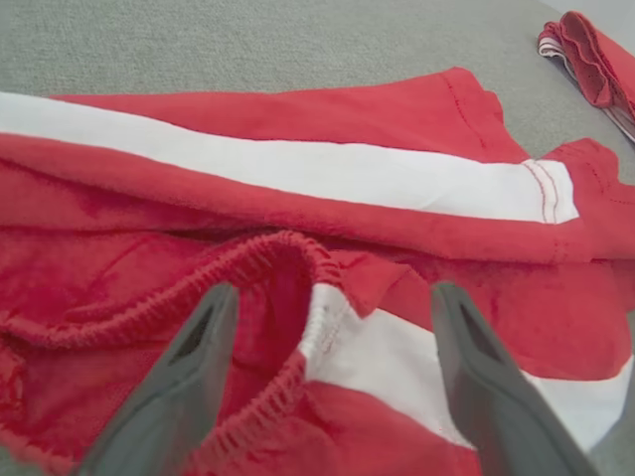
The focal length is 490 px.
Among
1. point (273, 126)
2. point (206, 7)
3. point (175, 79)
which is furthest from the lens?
point (206, 7)

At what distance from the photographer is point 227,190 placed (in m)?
0.155

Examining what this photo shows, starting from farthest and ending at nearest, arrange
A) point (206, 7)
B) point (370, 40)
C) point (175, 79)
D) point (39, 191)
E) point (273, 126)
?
1. point (370, 40)
2. point (206, 7)
3. point (175, 79)
4. point (273, 126)
5. point (39, 191)

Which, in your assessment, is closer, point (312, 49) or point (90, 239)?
point (90, 239)

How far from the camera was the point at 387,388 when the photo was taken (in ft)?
0.520

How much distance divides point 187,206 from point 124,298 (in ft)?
0.115

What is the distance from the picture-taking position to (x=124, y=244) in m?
0.155

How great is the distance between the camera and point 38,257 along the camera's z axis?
14.6 cm

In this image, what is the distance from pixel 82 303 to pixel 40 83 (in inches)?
4.22

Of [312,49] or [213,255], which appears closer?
[213,255]

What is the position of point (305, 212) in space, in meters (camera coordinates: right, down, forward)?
(-0.004, -0.008, 0.163)

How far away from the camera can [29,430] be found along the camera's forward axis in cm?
12.4

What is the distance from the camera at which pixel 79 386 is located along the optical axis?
0.133 meters

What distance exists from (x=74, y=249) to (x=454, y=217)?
5.39 inches

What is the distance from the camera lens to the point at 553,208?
206 mm

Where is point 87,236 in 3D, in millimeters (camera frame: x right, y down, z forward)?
(-72, 0, 153)

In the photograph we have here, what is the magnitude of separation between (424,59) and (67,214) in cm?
27.1

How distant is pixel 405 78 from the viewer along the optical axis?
1.023 ft

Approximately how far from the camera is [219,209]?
6.10 inches

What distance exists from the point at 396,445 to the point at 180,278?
0.088 meters

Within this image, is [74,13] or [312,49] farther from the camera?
[312,49]

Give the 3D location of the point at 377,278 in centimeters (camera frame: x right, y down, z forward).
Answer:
(2.1, 1.4, 16.7)

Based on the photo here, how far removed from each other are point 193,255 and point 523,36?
0.421 m
